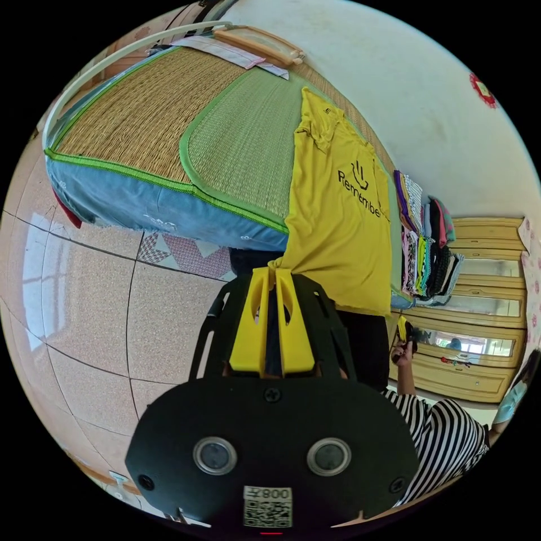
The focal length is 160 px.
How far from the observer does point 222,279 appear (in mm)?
829

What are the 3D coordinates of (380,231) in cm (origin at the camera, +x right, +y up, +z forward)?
(48.3, 18.9, 59.4)

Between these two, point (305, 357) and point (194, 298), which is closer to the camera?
point (305, 357)

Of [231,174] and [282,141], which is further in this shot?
[282,141]

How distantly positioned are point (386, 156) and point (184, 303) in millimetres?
1675

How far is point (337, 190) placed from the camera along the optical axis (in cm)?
41.3

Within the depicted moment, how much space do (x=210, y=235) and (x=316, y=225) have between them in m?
0.24

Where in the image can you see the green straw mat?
(242,129)

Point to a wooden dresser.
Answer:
[484,315]

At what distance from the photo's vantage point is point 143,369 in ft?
1.99

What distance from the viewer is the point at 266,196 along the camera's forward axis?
0.28 meters

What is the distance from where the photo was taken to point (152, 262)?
2.078 ft

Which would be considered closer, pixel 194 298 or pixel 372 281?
pixel 372 281

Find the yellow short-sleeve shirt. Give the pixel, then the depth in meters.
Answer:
(338, 225), 0.407 meters

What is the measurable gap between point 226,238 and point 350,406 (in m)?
0.36

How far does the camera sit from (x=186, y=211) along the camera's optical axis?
0.24 meters

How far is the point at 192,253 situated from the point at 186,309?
288 millimetres

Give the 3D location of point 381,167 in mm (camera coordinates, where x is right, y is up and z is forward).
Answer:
(670, 656, 692)

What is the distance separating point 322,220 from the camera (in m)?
0.36

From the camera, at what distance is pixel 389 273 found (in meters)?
0.61
